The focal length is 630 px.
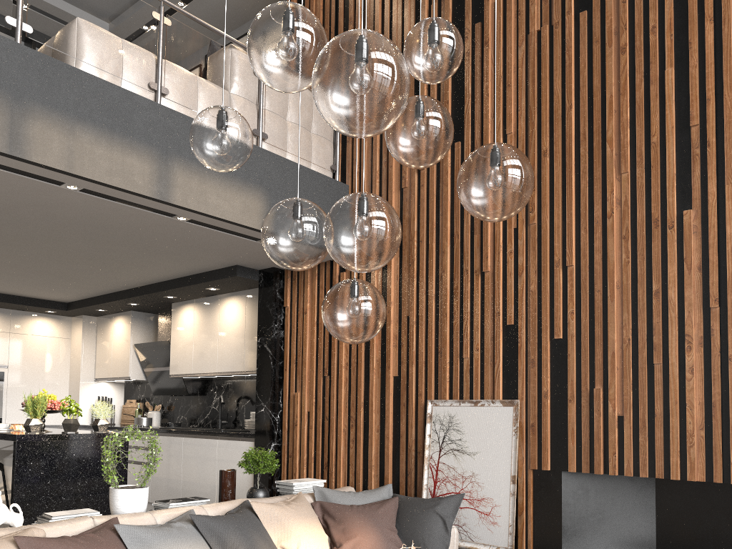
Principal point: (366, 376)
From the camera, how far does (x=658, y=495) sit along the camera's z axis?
3980 millimetres

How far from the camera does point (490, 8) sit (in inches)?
174

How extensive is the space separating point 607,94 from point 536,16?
85 cm

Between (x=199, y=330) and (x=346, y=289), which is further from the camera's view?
(x=199, y=330)

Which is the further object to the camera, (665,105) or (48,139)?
(665,105)

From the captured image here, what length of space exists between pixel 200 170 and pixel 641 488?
3.51 meters

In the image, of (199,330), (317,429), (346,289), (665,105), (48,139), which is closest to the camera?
(346,289)

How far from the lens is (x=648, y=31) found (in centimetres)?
374

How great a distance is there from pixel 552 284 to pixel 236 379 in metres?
3.88

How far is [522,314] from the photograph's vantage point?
13.6 feet

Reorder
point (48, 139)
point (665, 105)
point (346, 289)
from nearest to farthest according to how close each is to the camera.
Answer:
point (346, 289) → point (48, 139) → point (665, 105)

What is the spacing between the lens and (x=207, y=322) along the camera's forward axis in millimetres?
6540

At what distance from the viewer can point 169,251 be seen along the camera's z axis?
202 inches

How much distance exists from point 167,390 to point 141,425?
0.57 m

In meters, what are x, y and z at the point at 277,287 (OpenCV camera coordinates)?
(-0.80, -0.80, 5.63)

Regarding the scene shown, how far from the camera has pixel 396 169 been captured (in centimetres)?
492

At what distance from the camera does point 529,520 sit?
405 cm

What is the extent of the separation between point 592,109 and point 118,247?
143 inches

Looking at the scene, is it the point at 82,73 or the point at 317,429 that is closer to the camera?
the point at 82,73

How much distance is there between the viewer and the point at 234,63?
4432mm

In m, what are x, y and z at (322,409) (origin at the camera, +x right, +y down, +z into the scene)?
(-0.37, 0.28, 5.31)

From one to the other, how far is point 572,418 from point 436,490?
1095 millimetres

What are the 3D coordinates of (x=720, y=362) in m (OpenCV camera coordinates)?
(1.93, -0.08, 3.40)
